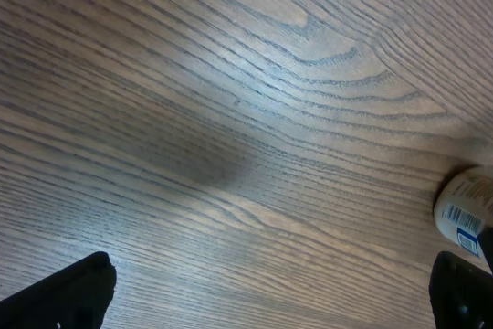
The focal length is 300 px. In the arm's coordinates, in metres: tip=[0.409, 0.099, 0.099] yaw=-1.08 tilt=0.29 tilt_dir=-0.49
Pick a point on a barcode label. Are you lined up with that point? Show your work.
Barcode label: pixel (459, 216)
Spot straight below the gripper: (218, 169)
Offset right in the image ≈ 0.180 m
Offset up in the image ≈ -0.041 m
Image right, in the arm's axes = (cos(yaw), sin(yaw)) = (cos(-1.08), sin(-1.08)) = (0.471, -0.882)
Image up, in the arm's axes = (-sin(yaw), cos(yaw)) = (0.882, 0.471)
Move = offset right · image right + offset up · image up = 0.180 · (0.471, -0.882) + (-0.041) · (0.882, 0.471) = (0.049, -0.178) m
New position = tip + move = (0.409, 0.099) + (0.049, -0.178) = (0.458, -0.079) m
Distance to move = √(0.049² + (-0.178)²) = 0.185 m
Lined up (within 0.02 m)? 0.185 ≥ 0.02, so no
